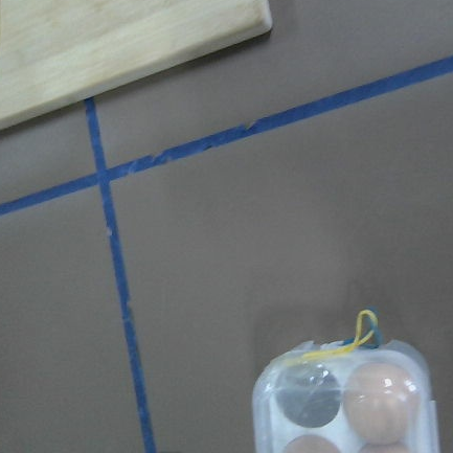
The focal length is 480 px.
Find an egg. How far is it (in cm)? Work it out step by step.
Pixel: (381, 401)
Edge pixels: (343, 403), (418, 403)
Apparent span = 418 - 343 = 75 px
Physical span ≈ 4.3 cm
Depth = focal length · physical span / apparent span = 480 · 4.3 / 75 = 27.5 cm
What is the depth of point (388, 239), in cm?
31.9
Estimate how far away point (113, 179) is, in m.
0.386
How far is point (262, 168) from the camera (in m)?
0.348
